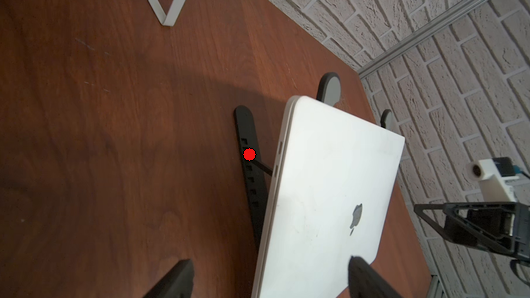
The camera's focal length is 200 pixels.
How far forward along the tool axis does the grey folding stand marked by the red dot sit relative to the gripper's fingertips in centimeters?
16.0 centimetres.
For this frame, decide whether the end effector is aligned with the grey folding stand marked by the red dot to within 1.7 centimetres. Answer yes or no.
No.
